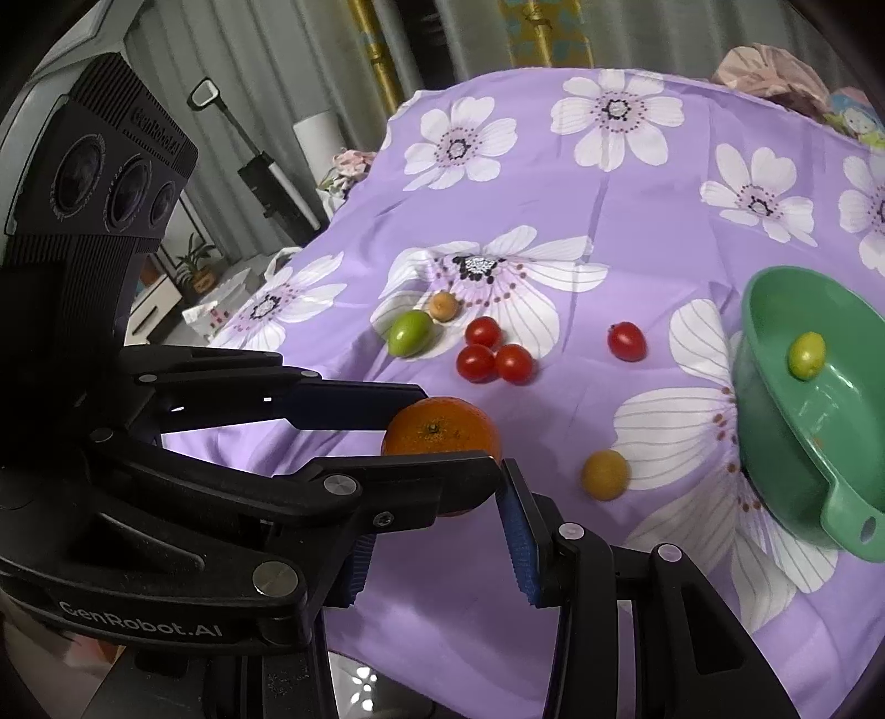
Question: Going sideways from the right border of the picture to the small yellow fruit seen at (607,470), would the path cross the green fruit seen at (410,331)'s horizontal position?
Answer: no

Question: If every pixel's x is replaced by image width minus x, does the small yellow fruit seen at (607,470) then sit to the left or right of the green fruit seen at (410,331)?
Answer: left

